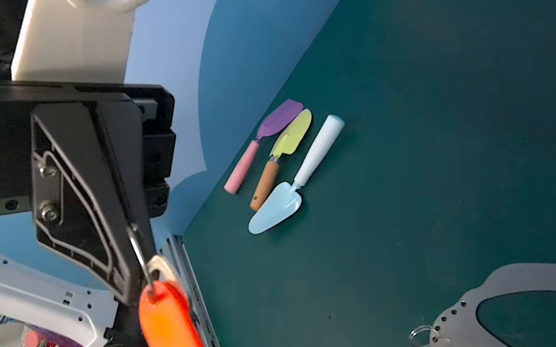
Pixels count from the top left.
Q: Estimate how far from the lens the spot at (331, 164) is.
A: 21.1 inches
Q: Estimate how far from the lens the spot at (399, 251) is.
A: 15.6 inches
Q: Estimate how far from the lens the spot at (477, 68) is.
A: 17.6 inches
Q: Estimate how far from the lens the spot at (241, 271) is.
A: 22.1 inches
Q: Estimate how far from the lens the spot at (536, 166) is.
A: 13.8 inches
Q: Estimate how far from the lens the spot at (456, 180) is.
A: 15.5 inches
